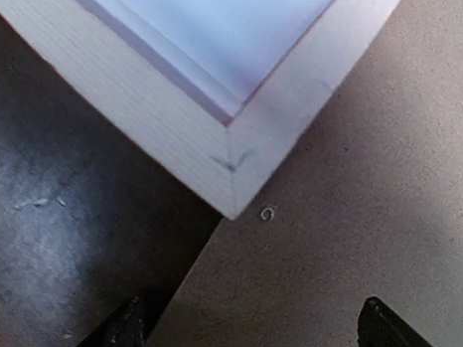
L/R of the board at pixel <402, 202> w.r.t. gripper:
right
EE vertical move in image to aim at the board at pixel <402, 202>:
up
